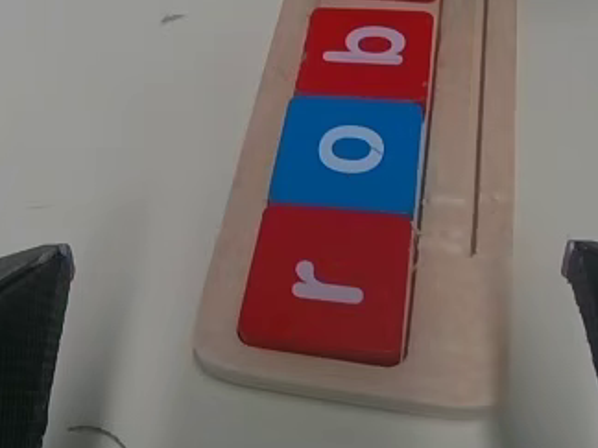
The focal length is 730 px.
Tell me which of the surface at (189, 428) and the surface at (202, 115) is more distant from the lens. The surface at (202, 115).
Which one is closer up, the surface at (399, 21) or the surface at (117, 329)? The surface at (117, 329).
What depth does the camera see the surface at (69, 93) at? About 7.6 inches.
How far does the surface at (69, 93) sit from the surface at (189, 428)? About 3.9 inches.
From where this photo was taken, how far away is the surface at (327, 137)? About 6.4 inches.
